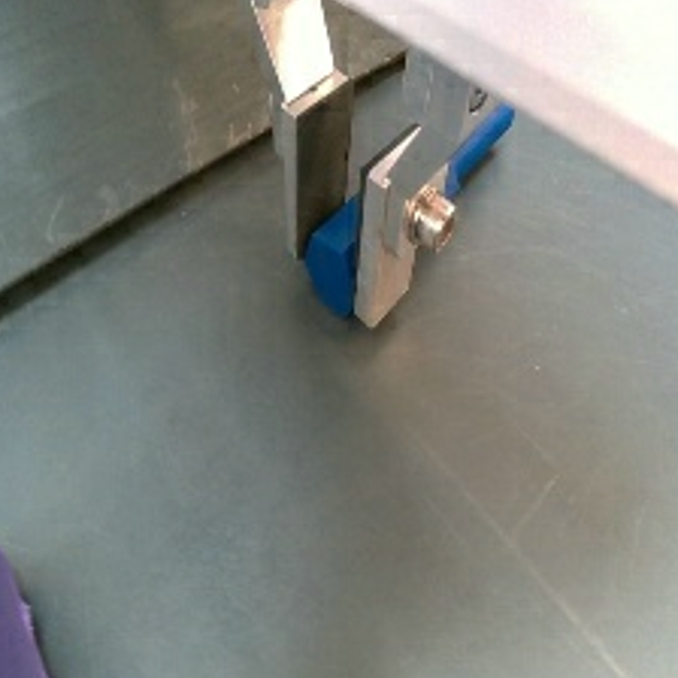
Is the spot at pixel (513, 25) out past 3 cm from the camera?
Yep.
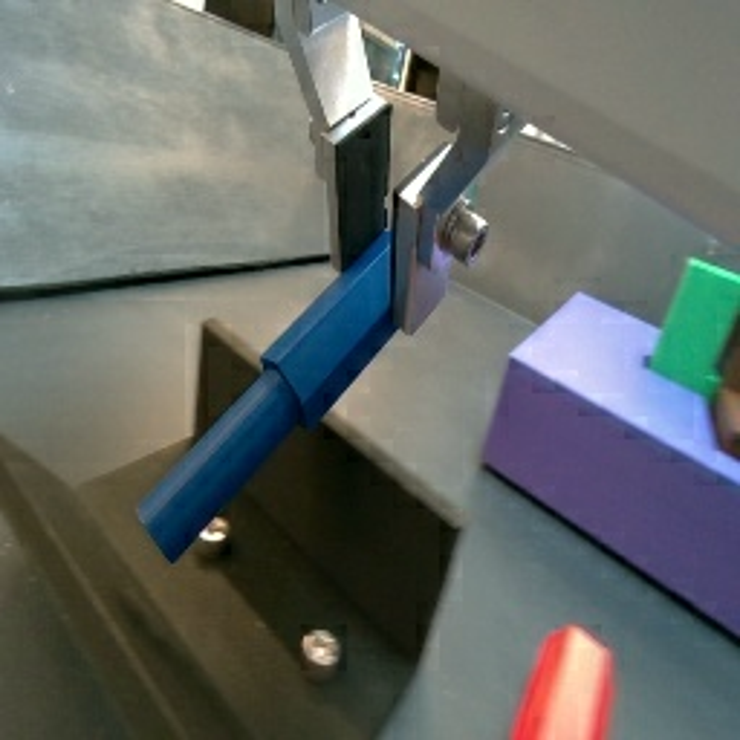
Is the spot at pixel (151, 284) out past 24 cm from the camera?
Yep.
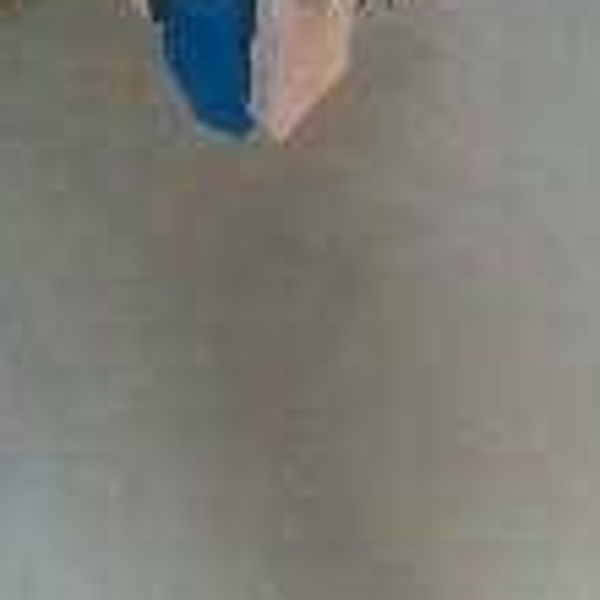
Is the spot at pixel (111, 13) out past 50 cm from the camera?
Nope.
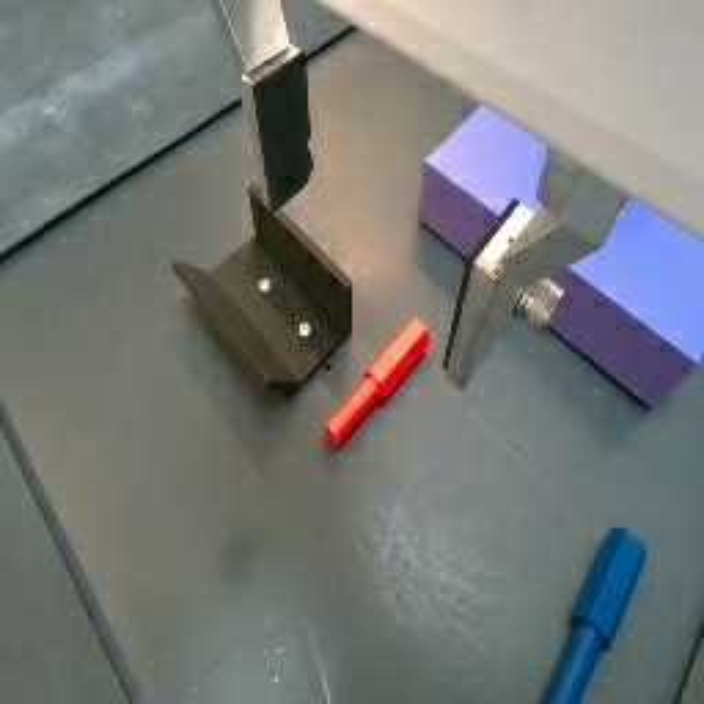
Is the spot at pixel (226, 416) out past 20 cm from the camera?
Yep.
